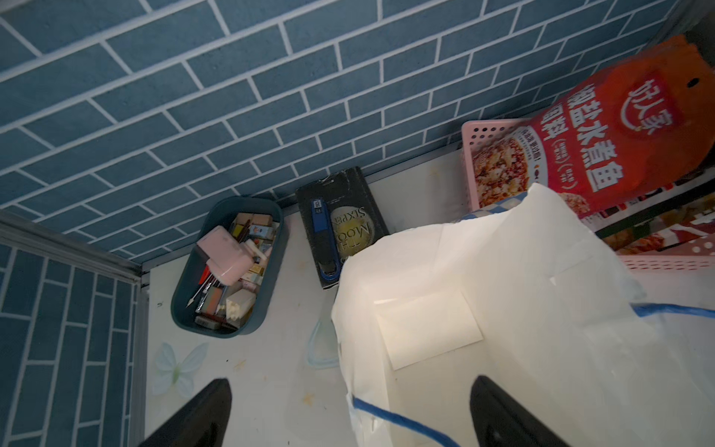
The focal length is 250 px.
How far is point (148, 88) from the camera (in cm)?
31.5
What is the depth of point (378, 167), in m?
0.56
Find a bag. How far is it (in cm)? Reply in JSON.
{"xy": [626, 134], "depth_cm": 30.3}
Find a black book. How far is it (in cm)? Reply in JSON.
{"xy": [358, 225], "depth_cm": 48.6}
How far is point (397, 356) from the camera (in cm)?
40.2
